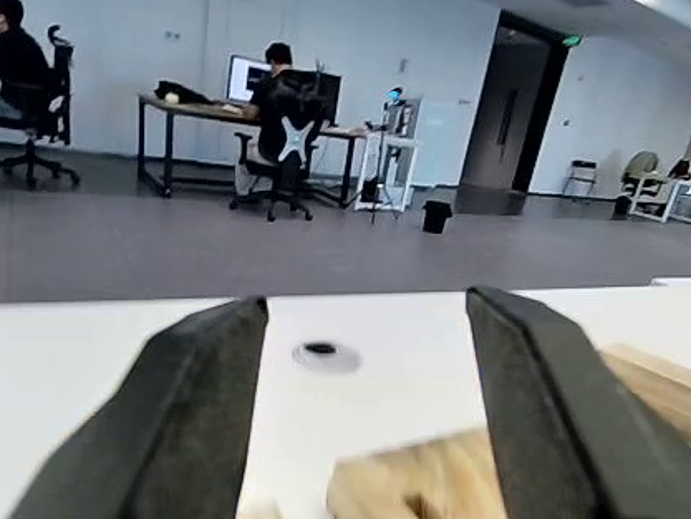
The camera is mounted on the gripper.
1. please estimate depth for point <550, 398>
Answer in a sentence.
Relative to the camera, point <550, 398> sits at a depth of 0.063 meters.
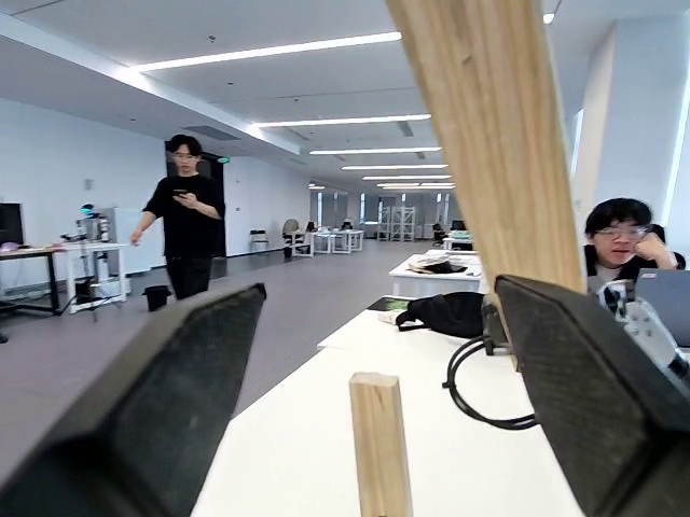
2. please estimate depth for point <578, 302>
Answer in a sentence.
Relative to the camera, point <578, 302> sits at a depth of 0.068 meters.
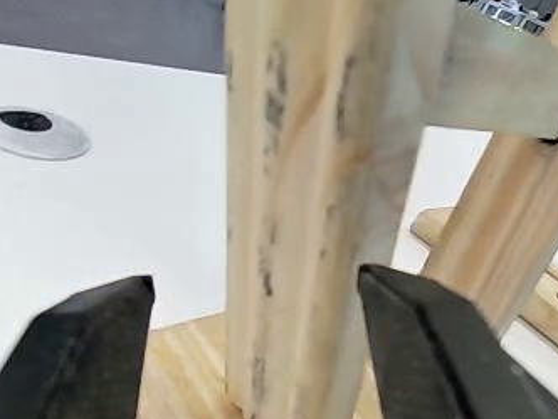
3. please estimate depth for point <338, 281>
Answer in a sentence.
Relative to the camera, point <338, 281> sits at a depth of 0.109 meters.
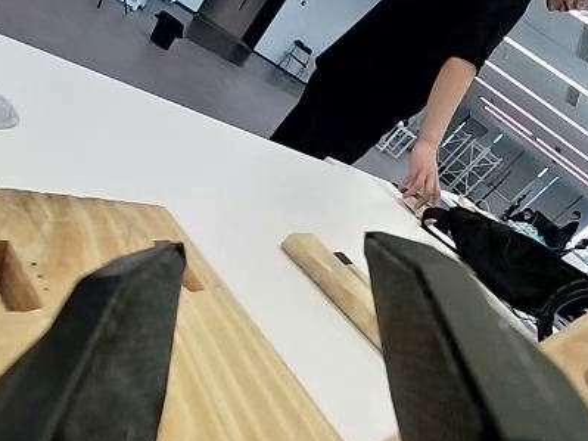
4. please estimate depth for point <130, 264>
Answer in a sentence.
Relative to the camera, point <130, 264> sits at a depth of 0.076 meters.
